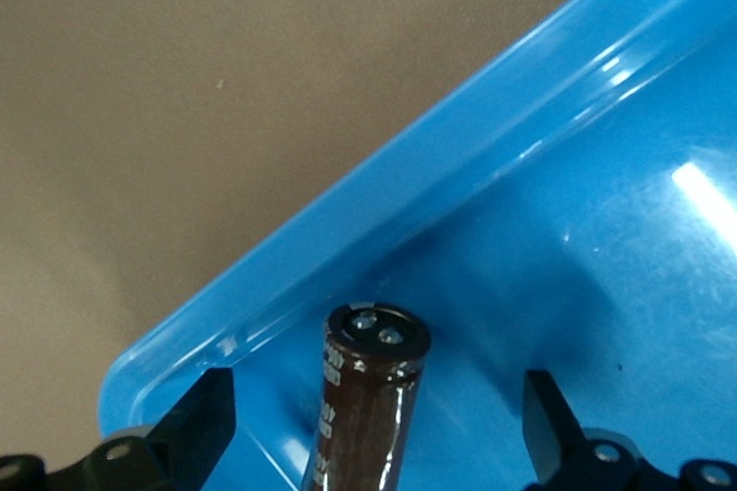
If I want the fingers aimed exactly at the blue tray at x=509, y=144, how do I shift them without going forward? Reply in plain English.
Answer:
3.2 centimetres to the right and 8.2 centimetres up, then it's aligned.
If I'm looking through this camera, how far away is the blue tray? Reply in plain English.
Answer:
It's 10.8 centimetres away.
Is the fingertip distance to the dark brown capacitor shorter than 1.9 centimetres?
Answer:
No.
